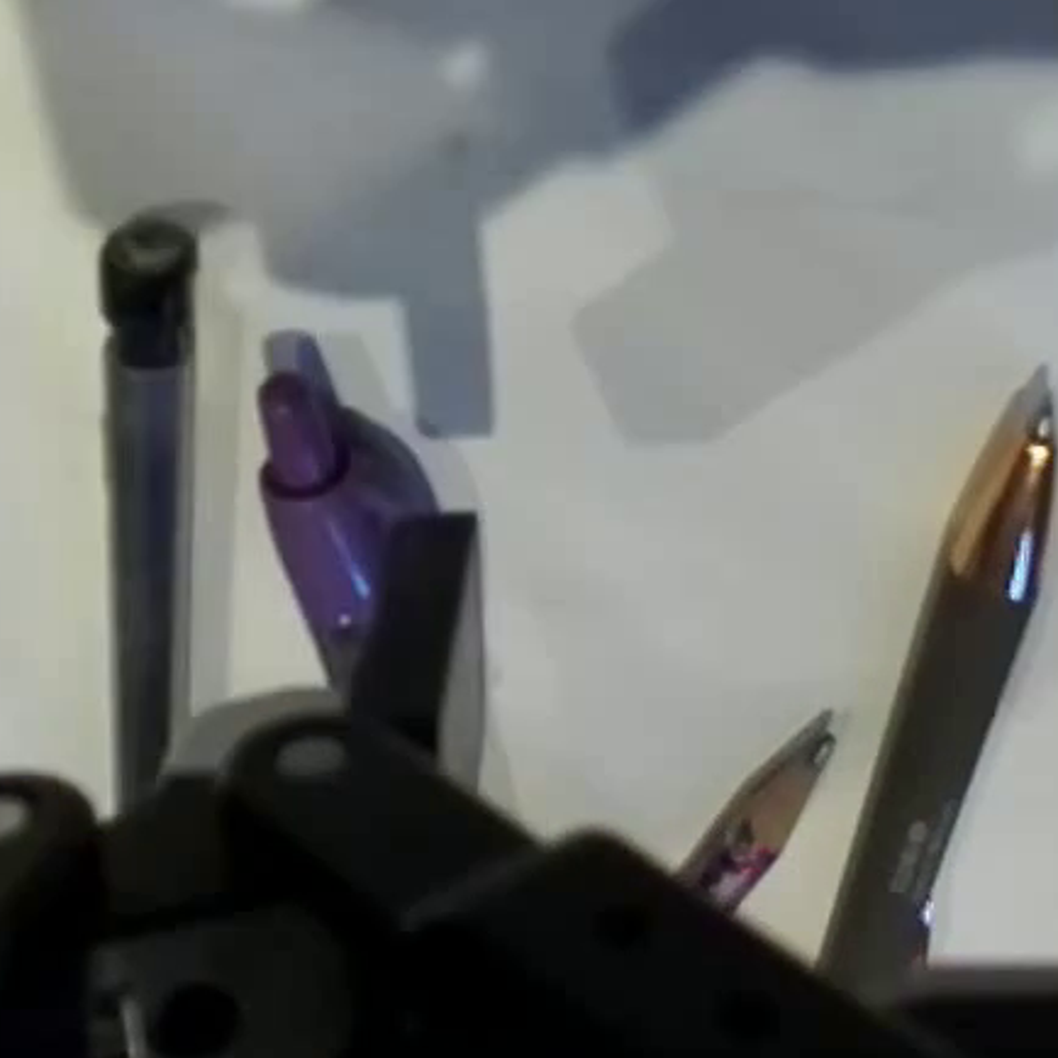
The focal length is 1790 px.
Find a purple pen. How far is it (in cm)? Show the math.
Position in the image: (337, 483)
Opposite edges: (275, 543), (427, 483)
Apparent span = sqrt((427 - 275)^2 + (543 - 483)^2) = 163 px
Real span ≈ 1.6 cm
Depth = focal length * real span / apparent span = 1790 * 1.6 / 163 = 17.6 cm
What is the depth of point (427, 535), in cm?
14.7
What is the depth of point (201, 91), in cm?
14.7
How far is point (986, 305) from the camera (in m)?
0.171
